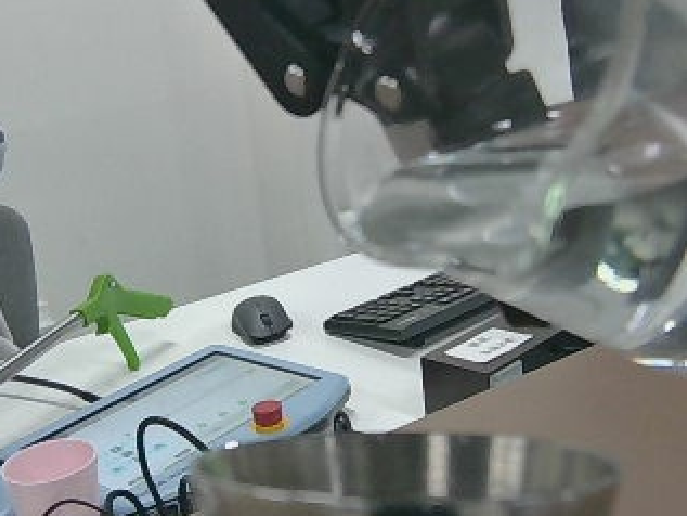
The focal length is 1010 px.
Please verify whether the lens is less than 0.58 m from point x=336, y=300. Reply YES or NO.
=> NO
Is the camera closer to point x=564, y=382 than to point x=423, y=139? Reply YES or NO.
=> NO
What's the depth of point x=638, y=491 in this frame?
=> ~0.636 m
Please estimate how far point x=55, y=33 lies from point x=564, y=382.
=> ~2.005 m
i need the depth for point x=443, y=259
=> ~0.163 m
